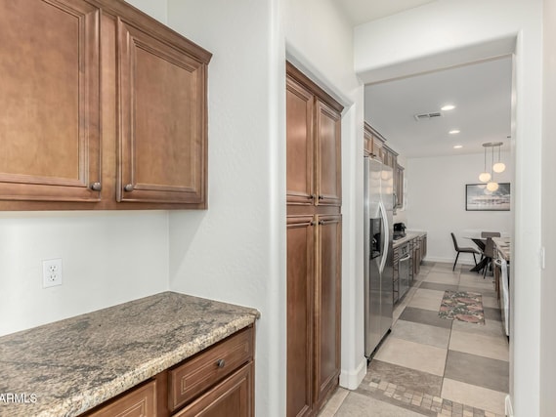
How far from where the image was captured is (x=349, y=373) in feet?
7.91

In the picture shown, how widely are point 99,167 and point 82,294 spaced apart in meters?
0.63

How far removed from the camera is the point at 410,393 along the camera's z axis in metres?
2.34

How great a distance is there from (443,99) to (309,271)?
3.04 meters

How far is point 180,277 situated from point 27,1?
1340 mm

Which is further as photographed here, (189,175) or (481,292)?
(481,292)

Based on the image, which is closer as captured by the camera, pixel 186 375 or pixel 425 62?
pixel 186 375

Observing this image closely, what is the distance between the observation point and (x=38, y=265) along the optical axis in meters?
1.27

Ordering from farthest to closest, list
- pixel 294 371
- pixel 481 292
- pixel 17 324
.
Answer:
pixel 481 292
pixel 294 371
pixel 17 324

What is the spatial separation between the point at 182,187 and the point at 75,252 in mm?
545

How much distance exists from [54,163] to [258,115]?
85 centimetres

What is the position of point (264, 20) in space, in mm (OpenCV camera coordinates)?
(-65, -900, 1469)

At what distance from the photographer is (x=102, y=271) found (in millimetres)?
1483

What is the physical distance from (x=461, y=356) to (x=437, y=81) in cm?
276

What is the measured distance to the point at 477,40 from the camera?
1.94 metres

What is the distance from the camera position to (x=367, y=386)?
8.02 ft

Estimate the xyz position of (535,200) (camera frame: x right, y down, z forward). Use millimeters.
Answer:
(1521, -46, 1793)

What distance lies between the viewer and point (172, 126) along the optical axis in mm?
1468

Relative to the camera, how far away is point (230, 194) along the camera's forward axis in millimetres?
1581

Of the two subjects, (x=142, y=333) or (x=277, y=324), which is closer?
(x=142, y=333)

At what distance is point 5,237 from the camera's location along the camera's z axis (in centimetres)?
118

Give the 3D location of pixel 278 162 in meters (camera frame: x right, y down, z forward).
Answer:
(0.01, -0.22, 1.49)

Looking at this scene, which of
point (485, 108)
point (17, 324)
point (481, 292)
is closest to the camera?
point (17, 324)
